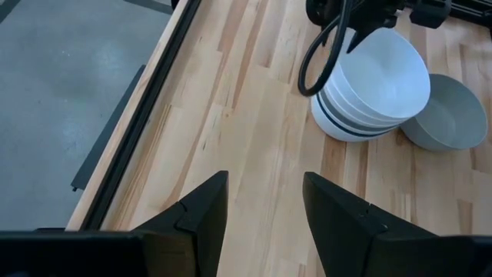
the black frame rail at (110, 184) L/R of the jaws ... left
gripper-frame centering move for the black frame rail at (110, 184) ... 22.2 centimeters to the left, then 13.8 centimeters down
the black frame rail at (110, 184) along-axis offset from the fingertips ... 23.7 centimeters
